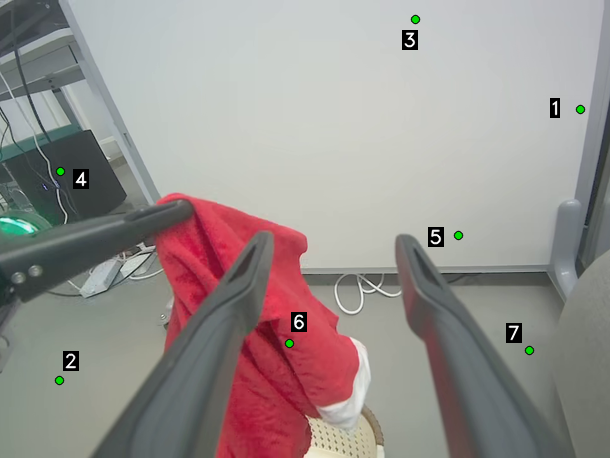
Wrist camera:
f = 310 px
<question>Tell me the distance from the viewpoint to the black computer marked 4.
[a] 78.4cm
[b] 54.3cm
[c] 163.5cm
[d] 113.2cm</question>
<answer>c</answer>
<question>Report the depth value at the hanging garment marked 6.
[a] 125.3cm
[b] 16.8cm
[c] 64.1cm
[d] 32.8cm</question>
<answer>b</answer>
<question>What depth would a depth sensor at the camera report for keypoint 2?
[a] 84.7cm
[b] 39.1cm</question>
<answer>a</answer>
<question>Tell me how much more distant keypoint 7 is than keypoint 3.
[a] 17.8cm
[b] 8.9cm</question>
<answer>b</answer>
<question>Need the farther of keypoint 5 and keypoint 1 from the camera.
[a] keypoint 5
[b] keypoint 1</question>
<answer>a</answer>
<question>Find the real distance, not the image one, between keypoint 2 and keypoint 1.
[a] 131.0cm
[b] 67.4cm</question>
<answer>a</answer>
